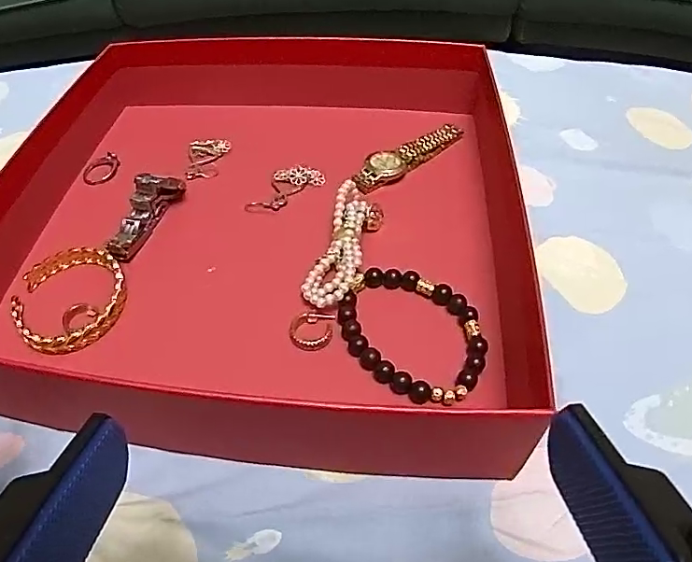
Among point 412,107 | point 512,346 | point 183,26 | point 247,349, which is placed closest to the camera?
point 512,346

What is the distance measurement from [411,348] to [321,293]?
0.045 metres

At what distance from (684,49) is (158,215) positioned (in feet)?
3.254

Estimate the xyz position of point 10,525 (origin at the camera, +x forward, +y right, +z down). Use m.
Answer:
(0.070, -0.050, 0.037)

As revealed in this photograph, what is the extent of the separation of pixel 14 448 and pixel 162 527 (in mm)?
73

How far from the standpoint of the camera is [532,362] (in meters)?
0.182

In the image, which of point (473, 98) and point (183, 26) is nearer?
point (473, 98)

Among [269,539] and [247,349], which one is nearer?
[269,539]

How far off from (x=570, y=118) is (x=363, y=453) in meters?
0.269

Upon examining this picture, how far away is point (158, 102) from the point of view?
359mm

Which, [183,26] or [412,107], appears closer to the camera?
[412,107]

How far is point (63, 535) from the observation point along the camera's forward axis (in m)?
0.079

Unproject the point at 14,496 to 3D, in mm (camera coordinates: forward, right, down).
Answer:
(77, -53, 35)

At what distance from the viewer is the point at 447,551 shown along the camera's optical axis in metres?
0.173

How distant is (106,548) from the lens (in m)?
0.172

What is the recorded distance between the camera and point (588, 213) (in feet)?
0.925

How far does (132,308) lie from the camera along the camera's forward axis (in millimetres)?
244

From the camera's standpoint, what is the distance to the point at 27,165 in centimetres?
26.0

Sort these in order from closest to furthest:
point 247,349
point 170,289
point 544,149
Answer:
1. point 247,349
2. point 170,289
3. point 544,149

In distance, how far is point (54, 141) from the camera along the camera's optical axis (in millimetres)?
283

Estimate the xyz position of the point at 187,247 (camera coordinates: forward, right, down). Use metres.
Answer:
(0.270, -0.076, -0.016)

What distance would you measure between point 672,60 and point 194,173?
988 millimetres

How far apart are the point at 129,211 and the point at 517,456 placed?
0.225 m
